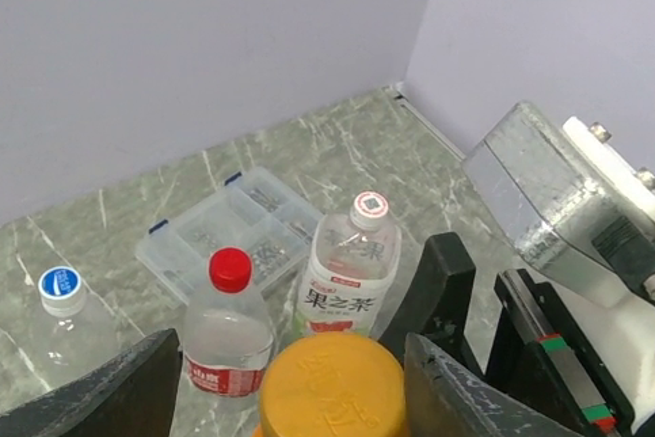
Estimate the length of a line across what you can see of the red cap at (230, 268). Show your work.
Real size ≈ 3.3 cm
Endpoints: (230, 247), (230, 292)
Size in pixels = 292 - 247 = 45 px
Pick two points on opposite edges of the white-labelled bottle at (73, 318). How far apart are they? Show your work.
Real size ≈ 5.6 cm
Endpoints: (33, 338), (100, 305)
Size in pixels = √((100 - 33)² + (338 - 305)²) = 75 px
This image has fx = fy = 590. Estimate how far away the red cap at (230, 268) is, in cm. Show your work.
Depth = focal length × real size / size in pixels = 590 × 3.3 / 45 = 43.3 cm
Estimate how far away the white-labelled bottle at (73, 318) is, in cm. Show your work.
Depth = focal length × real size / size in pixels = 590 × 5.6 / 75 = 44.1 cm
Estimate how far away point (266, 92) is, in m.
0.809
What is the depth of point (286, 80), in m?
0.816
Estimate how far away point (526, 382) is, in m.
0.177
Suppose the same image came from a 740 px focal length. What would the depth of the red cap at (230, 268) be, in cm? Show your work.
Depth = focal length × real size / size in pixels = 740 × 3.3 / 45 = 54.3 cm
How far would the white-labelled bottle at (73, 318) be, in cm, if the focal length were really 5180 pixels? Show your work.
Depth = focal length × real size / size in pixels = 5180 × 5.6 / 75 = 386.8 cm
